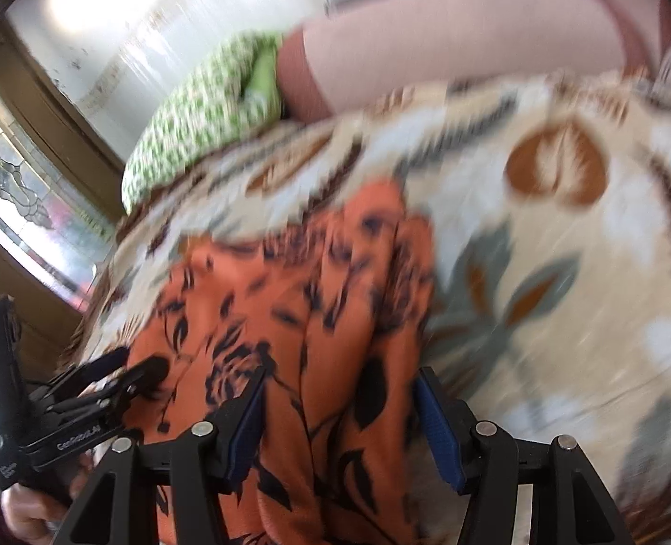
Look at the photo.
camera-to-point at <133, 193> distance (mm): 592
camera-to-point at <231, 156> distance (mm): 512
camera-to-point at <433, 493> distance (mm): 107
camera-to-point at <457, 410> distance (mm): 79
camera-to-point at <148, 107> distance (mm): 814
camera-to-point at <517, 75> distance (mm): 343
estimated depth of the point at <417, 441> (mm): 128
